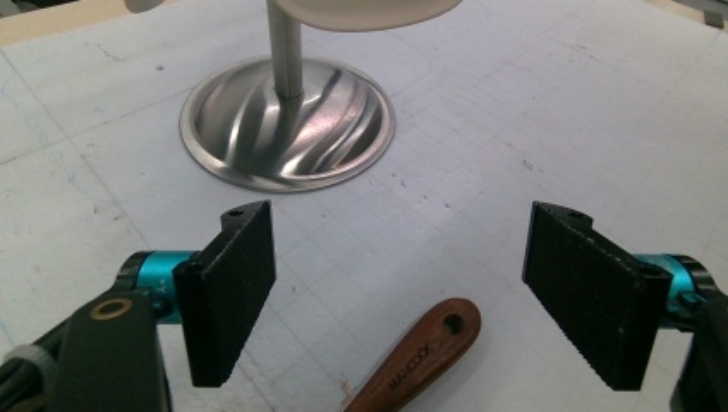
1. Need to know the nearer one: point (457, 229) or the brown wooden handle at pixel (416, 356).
The brown wooden handle at pixel (416, 356)
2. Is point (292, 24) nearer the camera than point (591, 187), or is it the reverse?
Point (292, 24)
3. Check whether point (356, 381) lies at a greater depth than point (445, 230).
No
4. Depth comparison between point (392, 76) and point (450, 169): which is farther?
Point (392, 76)
